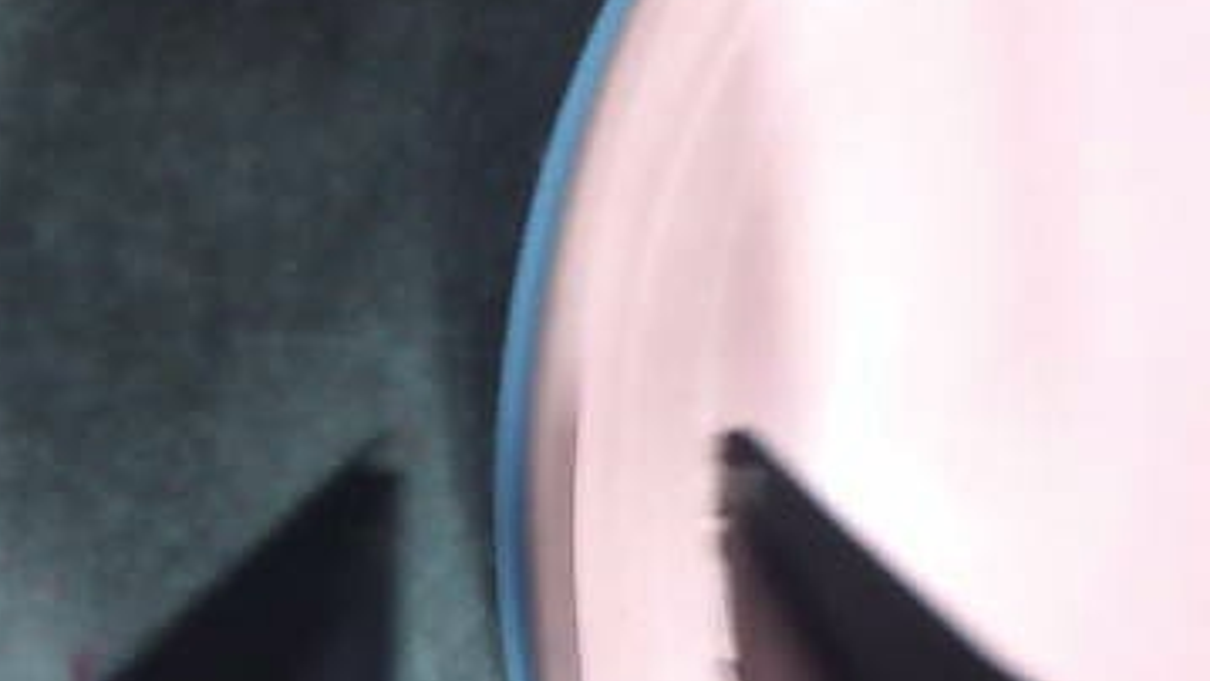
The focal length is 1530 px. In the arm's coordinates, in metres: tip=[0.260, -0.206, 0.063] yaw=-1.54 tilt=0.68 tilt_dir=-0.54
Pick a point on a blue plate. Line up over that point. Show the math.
Blue plate: at (530, 321)
Where the gripper would land: (524, 480)
Offset right in the image ≈ 0.001 m
Offset up in the image ≈ 0.013 m
Image right, in the arm's axes = (cos(yaw), sin(yaw)) = (cos(-1.54), sin(-1.54)) = (0.031, -1.000)
Image up, in the arm's axes = (-sin(yaw), cos(yaw)) = (1.000, 0.031)
Move = offset right * image right + offset up * image up = 0.001 * (0.031, -1.000) + 0.013 * (1.000, 0.031) = (0.013, -0.001) m
New position = tip + move = (0.260, -0.206) + (0.013, -0.001) = (0.273, -0.207) m
Distance to move = sqrt(0.013^2 + (-0.001)^2) = 0.013 m
Already lined up (within 0.02 m)? 0.013 < 0.02, so yes
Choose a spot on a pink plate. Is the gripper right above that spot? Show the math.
Pink plate: at (1147, 220)
Where the gripper would land: (524, 480)
Offset right in the image ≈ 0.095 m
Offset up in the image ≈ 0.029 m
Image right, in the arm's axes = (cos(yaw), sin(yaw)) = (cos(-1.54), sin(-1.54)) = (0.031, -1.000)
Image up, in the arm's axes = (-sin(yaw), cos(yaw)) = (1.000, 0.031)
Move = offset right * image right + offset up * image up = 0.095 * (0.031, -1.000) + 0.029 * (1.000, 0.031) = (0.032, -0.094) m
New position = tip + move = (0.260, -0.206) + (0.032, -0.094) = (0.292, -0.300) m
Distance to move = sqrt(0.032^2 + (-0.094)^2) = 0.099 m
Lined up (within 0.02 m)? 0.099 >= 0.02, so no
